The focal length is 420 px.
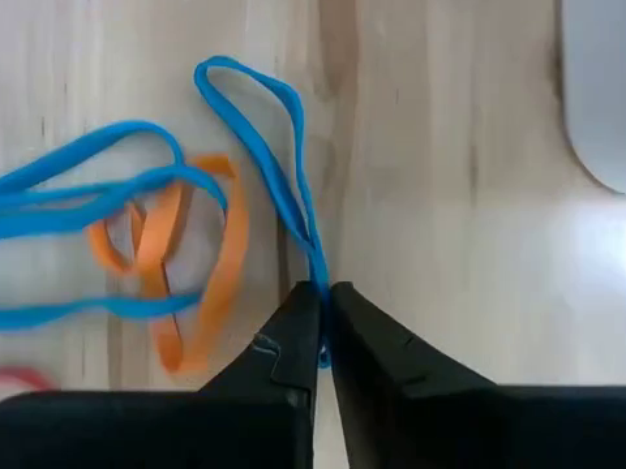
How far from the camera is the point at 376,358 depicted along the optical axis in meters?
0.069

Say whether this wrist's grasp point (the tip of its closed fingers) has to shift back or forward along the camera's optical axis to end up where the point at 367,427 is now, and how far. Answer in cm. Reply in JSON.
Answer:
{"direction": "back", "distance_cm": 3.6}

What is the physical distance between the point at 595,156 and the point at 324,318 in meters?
0.093

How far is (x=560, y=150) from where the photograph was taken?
131mm

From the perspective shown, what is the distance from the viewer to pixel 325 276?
0.114 m

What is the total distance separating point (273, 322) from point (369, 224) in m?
0.050

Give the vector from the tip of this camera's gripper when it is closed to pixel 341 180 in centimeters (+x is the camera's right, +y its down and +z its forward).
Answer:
(0.3, -3.3, 0.9)

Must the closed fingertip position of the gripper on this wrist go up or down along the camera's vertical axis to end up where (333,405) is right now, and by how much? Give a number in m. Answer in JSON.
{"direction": "down", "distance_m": 0.029}

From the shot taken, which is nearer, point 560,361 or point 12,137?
point 12,137

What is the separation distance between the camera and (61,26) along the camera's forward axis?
0.106 metres

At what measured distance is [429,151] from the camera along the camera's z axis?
12.4cm

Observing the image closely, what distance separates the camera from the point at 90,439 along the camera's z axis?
34mm

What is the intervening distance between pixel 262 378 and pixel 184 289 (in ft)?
0.178

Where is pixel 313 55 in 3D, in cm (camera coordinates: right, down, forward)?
(0.0, -5.0, 11.8)

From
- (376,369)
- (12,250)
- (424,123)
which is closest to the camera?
(376,369)

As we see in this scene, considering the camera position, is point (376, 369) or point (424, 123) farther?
point (424, 123)

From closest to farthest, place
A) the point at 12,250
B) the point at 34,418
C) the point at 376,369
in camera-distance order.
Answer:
the point at 34,418
the point at 376,369
the point at 12,250

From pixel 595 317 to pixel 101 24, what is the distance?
16.4cm

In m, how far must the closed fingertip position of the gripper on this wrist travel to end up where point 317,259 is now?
0.012

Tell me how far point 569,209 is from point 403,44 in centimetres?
7.0

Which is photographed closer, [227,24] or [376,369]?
[376,369]

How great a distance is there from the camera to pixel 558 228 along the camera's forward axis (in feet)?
0.429

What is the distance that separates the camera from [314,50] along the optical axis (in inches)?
4.66

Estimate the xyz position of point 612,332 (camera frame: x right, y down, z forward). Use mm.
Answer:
(91, 30, 133)

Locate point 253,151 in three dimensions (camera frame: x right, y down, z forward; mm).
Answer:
(-16, -22, 111)

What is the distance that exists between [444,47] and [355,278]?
7.2 cm

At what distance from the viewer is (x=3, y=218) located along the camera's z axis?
9.8 centimetres
